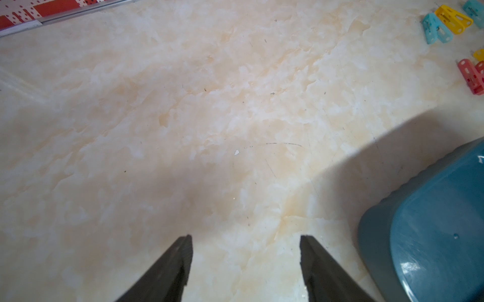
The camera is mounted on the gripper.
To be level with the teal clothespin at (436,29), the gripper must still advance 27.2cm.
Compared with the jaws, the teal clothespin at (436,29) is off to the right.
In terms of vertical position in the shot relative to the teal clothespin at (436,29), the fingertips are further down.
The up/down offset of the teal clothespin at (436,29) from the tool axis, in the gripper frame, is 12.6cm up.
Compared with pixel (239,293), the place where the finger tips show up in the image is higher.
